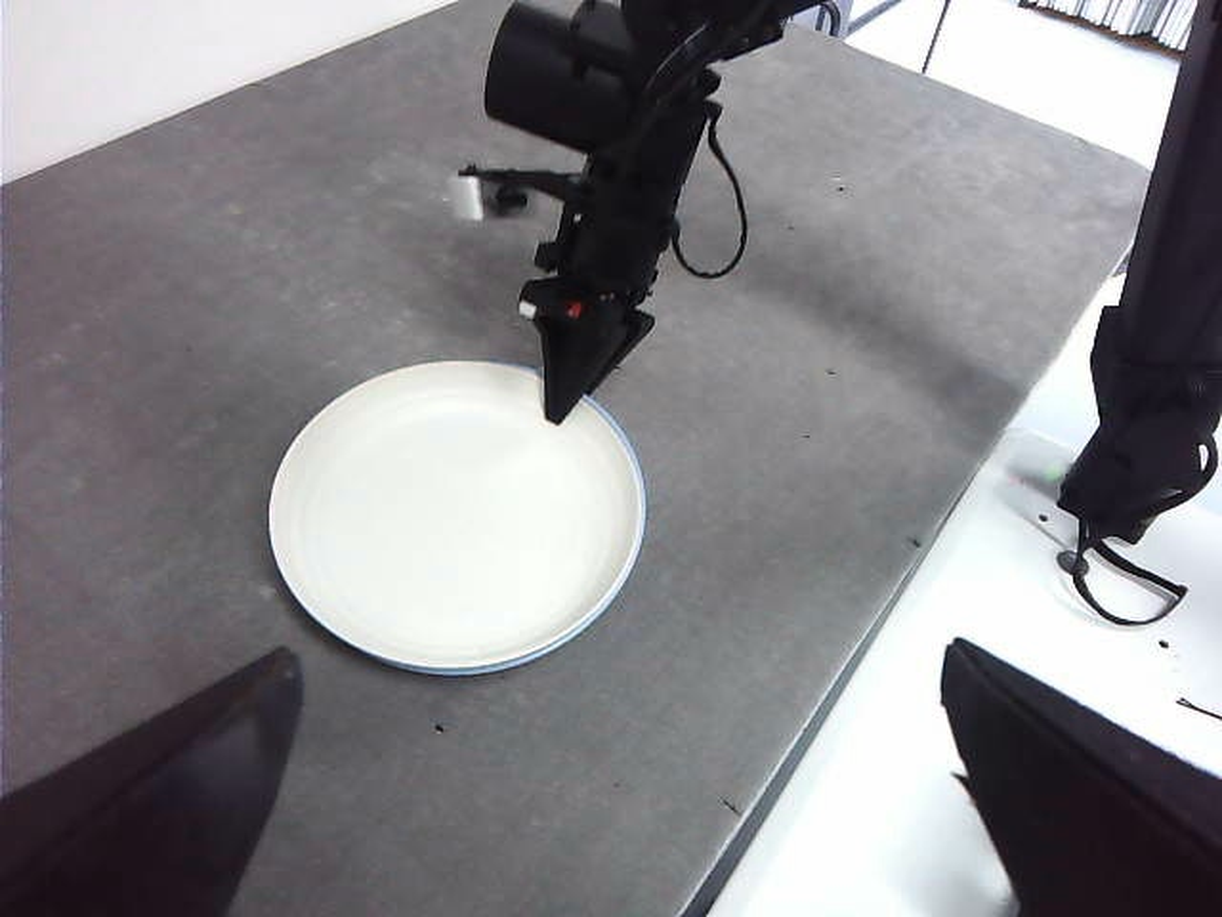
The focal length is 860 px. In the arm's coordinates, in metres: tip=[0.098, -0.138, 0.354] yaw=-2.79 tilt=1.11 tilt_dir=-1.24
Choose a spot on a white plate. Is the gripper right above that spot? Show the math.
White plate: at (455, 530)
Where the gripper would land: below the image
Error right in the image ≈ -0.097 m
Error up in the image ≈ 0.275 m
Image right, in the arm's axes = (cos(yaw), sin(yaw)) = (cos(-2.79), sin(-2.79)) = (-0.939, -0.344)
Image up, in the arm's axes = (-sin(yaw), cos(yaw)) = (0.344, -0.939)
Move = error right * image right + error up * image up = -0.097 * (-0.939, -0.344) + 0.275 * (0.344, -0.939) = (0.186, -0.225) m
New position = tip + move = (0.098, -0.138) + (0.186, -0.225) = (0.284, -0.363) m
Distance to move = sqrt(0.186^2 + (-0.225)^2) = 0.292 m
Lined up (within 0.02 m)? 0.292 >= 0.02, so no
